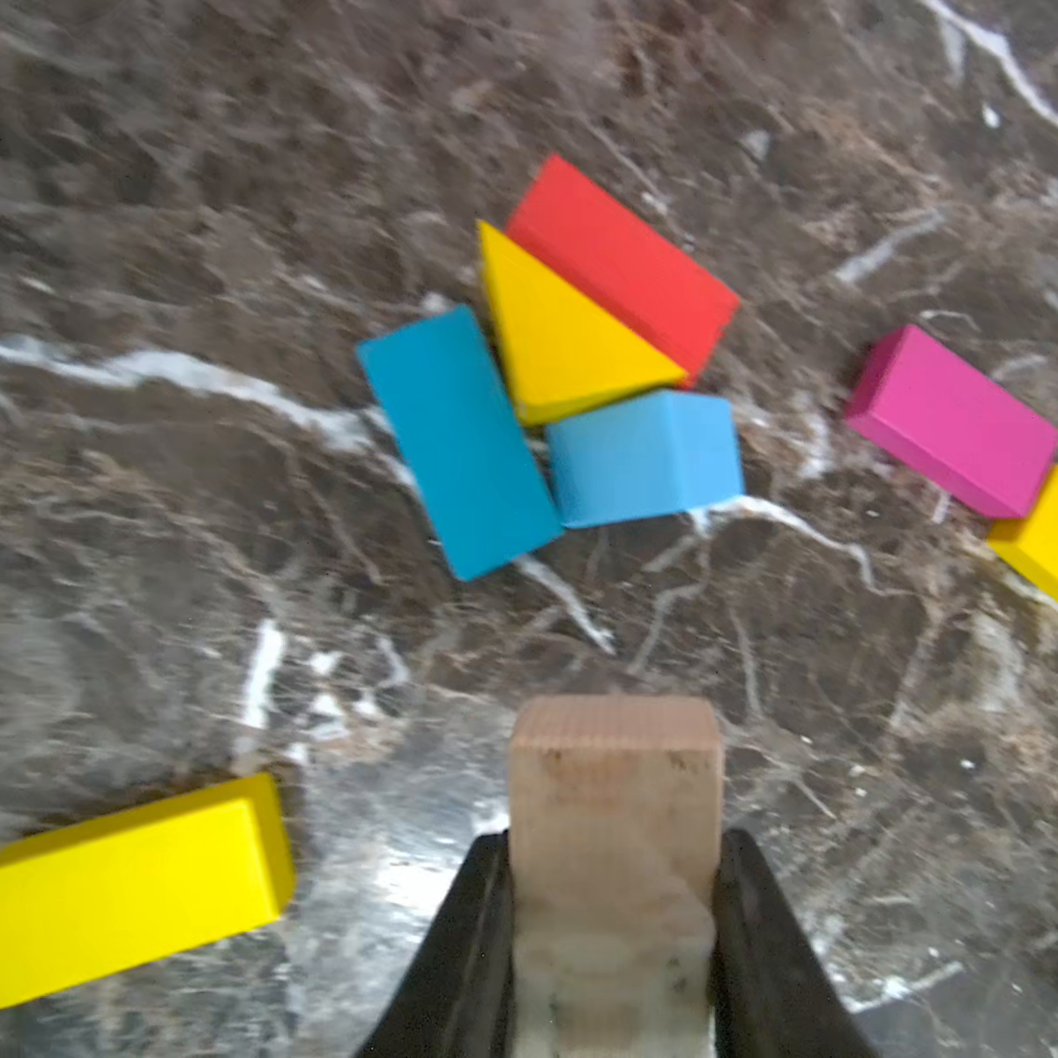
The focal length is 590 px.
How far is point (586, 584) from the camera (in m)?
0.17
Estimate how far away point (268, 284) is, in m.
0.15
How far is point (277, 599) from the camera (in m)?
0.15
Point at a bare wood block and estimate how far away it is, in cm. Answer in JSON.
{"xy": [611, 780], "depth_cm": 7.9}
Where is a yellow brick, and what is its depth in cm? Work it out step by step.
Pixel: (126, 888)
Endpoints: (106, 816), (152, 961)
Size in the image = sqrt((152 - 106)^2 + (961 - 816)^2) = 152 px
True size: about 3.3 cm
Depth = focal length * true size / size in the image = 590 * 3.3 / 152 = 12.8 cm
